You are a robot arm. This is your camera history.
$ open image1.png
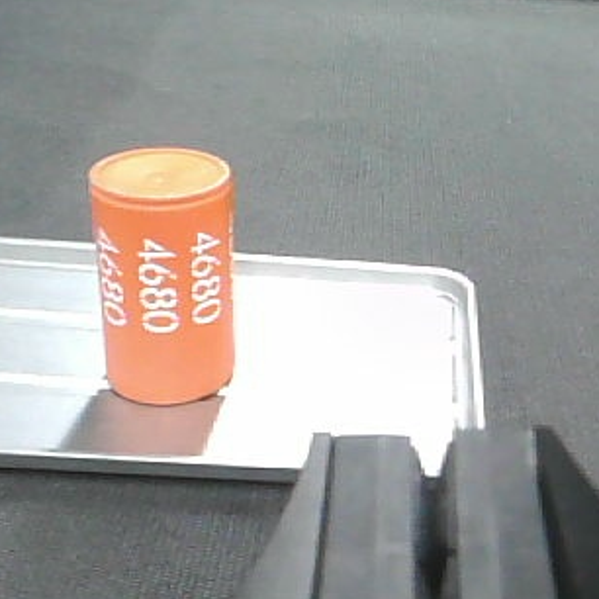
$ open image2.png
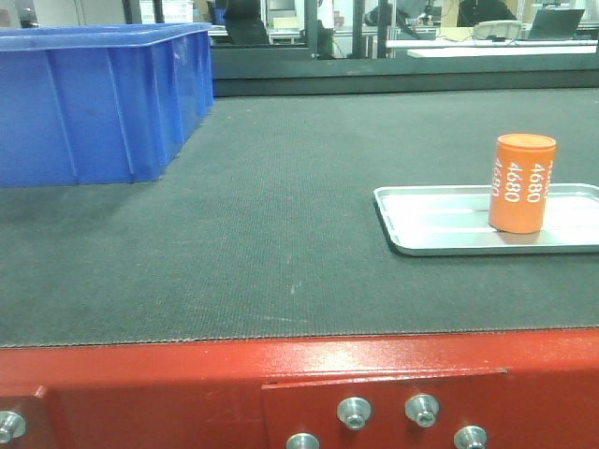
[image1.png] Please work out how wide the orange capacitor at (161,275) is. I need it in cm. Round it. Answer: 4 centimeters
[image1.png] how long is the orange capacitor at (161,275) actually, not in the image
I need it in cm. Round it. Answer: 9 centimeters
